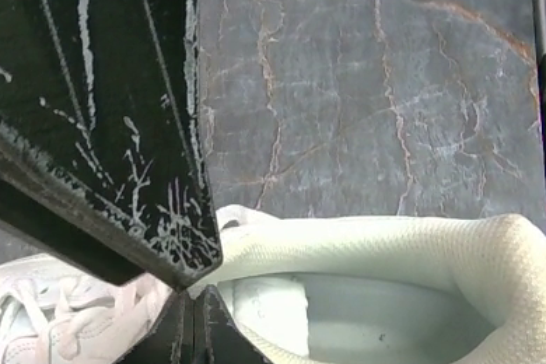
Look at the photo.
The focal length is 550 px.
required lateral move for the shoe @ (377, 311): right
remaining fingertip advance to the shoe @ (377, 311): 0.036m
